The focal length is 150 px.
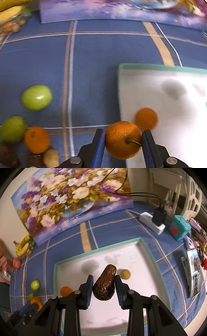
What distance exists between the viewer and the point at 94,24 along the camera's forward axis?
14.21 inches

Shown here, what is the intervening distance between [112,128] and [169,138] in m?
0.14

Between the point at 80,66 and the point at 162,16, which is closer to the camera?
the point at 80,66

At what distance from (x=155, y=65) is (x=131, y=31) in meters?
0.14

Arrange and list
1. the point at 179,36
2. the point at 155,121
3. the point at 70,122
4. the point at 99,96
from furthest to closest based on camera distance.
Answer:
the point at 179,36 > the point at 99,96 > the point at 70,122 > the point at 155,121

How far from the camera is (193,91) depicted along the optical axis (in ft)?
0.84

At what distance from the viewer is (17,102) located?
22.5cm

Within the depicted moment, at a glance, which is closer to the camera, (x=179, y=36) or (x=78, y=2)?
(x=78, y=2)

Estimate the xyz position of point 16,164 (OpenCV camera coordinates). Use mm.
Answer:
(-129, 110, 158)

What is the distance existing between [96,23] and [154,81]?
221 millimetres

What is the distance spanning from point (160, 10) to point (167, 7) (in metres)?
0.03

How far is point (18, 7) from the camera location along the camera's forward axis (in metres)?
0.31

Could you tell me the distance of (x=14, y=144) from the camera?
7.23 inches

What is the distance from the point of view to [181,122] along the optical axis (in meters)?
0.22

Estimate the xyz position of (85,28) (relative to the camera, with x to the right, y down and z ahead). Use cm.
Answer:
(-4.9, -14.1, 34.7)

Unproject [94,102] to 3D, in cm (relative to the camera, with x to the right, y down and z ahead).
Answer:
(-1.6, 3.0, 23.5)

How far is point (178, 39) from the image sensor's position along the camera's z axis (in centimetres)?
35.6

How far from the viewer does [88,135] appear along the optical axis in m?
0.20

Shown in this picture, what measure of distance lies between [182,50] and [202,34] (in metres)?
0.19

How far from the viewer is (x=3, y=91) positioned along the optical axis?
23.5 centimetres

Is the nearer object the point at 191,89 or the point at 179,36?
the point at 191,89

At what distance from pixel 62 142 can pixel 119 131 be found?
11.9cm

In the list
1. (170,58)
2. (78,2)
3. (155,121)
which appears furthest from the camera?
(78,2)
